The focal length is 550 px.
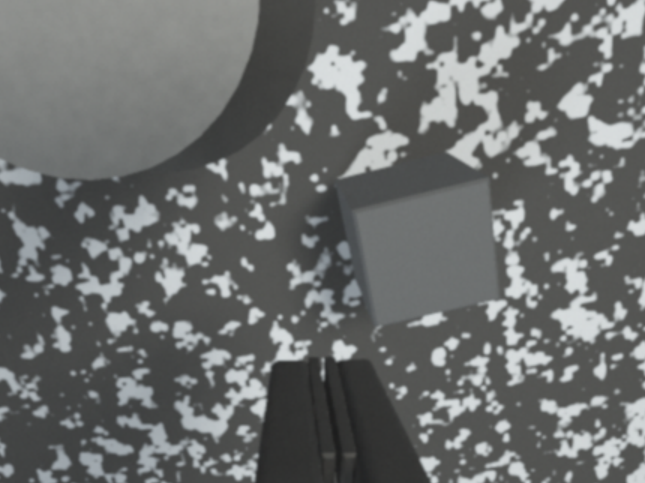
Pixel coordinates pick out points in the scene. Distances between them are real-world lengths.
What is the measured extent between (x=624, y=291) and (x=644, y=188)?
3.7cm

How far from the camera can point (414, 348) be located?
7.90 inches

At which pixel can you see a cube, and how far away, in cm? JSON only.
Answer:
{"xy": [420, 237], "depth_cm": 14.7}

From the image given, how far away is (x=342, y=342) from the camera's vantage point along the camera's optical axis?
19.7cm

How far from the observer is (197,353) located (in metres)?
0.19

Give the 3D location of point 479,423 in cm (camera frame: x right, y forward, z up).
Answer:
(6.0, 21.5, -7.1)

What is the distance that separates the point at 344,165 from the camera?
0.573 ft

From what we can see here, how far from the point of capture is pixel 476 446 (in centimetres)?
21.9

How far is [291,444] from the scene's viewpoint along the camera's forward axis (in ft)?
0.26

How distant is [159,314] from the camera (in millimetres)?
185

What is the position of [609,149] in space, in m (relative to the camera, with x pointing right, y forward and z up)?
(0.089, 0.183, 0.028)

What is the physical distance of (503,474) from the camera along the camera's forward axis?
226 mm

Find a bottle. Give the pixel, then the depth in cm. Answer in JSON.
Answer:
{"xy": [93, 30], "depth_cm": 4.2}
